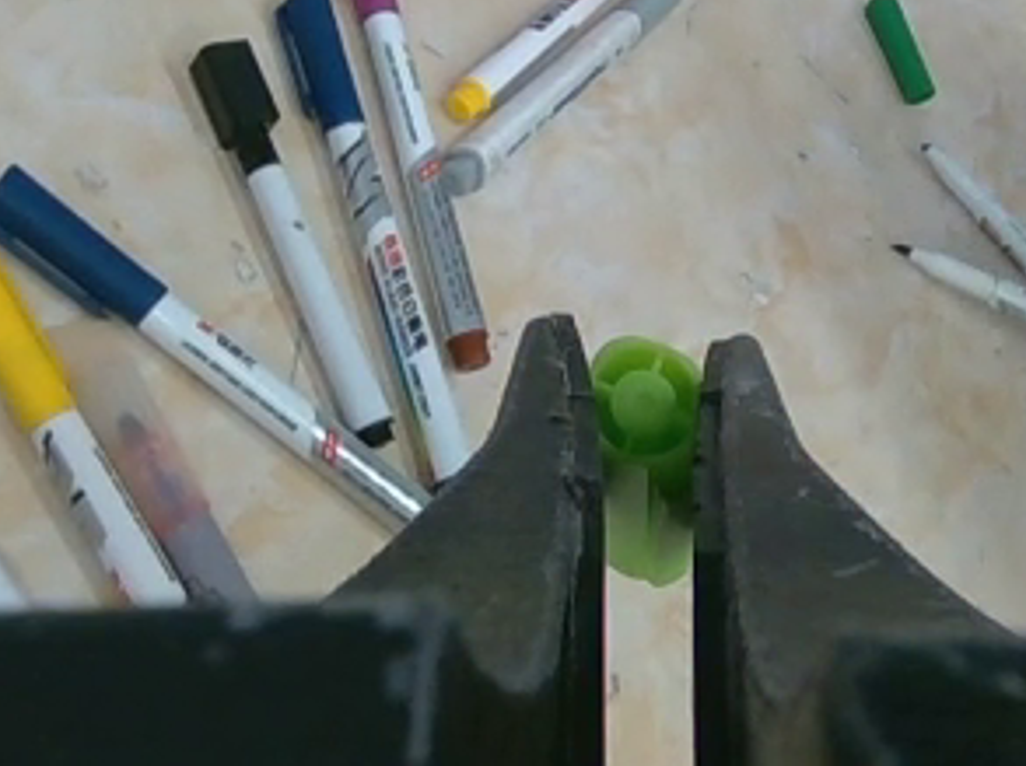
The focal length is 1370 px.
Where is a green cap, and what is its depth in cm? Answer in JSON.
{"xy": [884, 12], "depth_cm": 50.1}
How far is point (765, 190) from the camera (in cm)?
43.1
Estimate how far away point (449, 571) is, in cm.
8.4
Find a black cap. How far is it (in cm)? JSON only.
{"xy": [229, 75], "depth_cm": 32.6}
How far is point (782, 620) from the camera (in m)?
0.073
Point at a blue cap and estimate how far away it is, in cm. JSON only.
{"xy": [26, 215], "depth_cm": 28.4}
